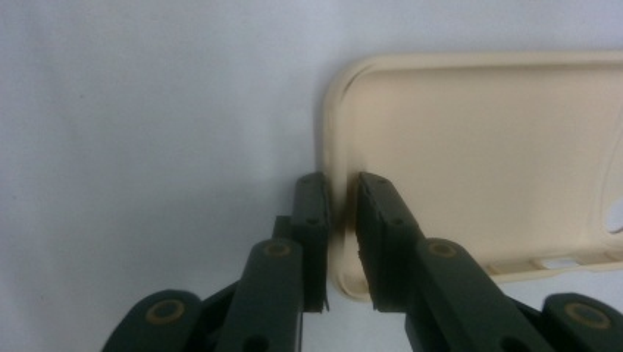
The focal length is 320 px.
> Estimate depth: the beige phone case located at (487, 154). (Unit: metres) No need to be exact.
Roughly 0.11 m.
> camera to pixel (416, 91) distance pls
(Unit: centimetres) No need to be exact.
Roughly 10 cm.
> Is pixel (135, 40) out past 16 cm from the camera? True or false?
False.
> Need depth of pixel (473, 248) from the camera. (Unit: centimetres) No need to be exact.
Roughly 12 cm.
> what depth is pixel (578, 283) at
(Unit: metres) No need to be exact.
Roughly 0.14 m.
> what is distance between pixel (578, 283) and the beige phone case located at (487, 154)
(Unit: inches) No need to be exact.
Roughly 3 in.
